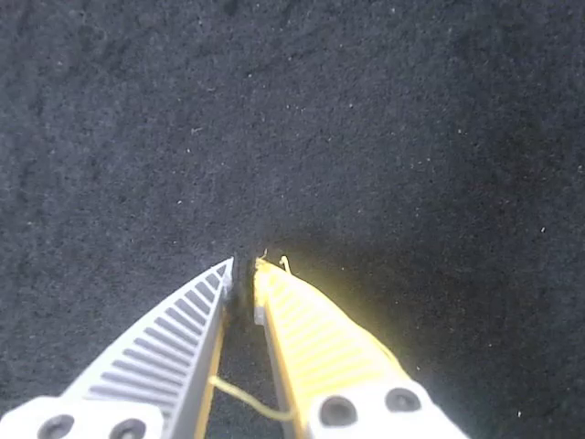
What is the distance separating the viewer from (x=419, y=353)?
0.499 feet

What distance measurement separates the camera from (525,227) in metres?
0.15

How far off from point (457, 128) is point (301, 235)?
6.5 centimetres

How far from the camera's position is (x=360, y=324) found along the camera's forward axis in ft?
0.49

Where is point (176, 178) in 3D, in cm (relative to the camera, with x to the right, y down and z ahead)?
(-3.5, -1.2, 13.9)

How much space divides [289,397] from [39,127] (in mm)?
114

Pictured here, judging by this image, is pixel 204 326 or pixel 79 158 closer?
pixel 204 326

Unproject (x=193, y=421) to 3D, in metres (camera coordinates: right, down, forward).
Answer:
(-0.018, 0.042, 0.086)

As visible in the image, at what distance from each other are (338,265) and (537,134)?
0.270 ft

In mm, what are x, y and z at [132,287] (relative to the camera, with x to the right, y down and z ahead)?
(-51, 25, 143)

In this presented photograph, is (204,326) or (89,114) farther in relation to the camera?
(89,114)

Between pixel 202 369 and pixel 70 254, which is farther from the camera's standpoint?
pixel 70 254

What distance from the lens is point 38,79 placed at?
0.13 m

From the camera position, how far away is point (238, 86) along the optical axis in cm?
13.5

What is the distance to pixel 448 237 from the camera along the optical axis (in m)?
0.15

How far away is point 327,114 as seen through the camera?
0.14 meters

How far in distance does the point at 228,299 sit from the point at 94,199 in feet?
0.19

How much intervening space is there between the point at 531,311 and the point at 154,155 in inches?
5.72

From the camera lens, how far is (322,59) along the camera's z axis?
0.14 metres

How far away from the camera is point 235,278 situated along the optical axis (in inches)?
5.35

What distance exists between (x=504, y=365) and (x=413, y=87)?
0.351 ft
